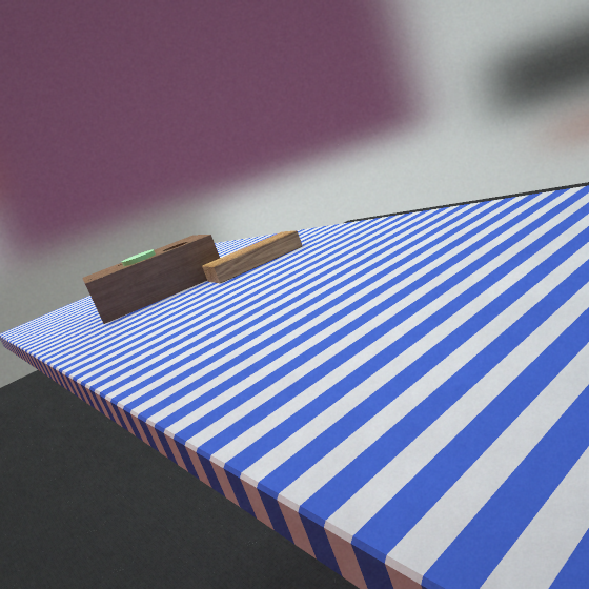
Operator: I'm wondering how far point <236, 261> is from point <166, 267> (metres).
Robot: 0.116 m.
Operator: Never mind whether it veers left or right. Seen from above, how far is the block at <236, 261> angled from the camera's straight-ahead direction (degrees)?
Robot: 64 degrees.
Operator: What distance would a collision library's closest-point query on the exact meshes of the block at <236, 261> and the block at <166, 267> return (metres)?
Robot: 0.016 m.
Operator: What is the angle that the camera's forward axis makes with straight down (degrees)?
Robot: 76 degrees.
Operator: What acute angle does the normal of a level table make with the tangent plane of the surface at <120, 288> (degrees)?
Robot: 0 degrees.
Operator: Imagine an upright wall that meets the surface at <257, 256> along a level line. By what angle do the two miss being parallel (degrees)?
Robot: 1 degree.
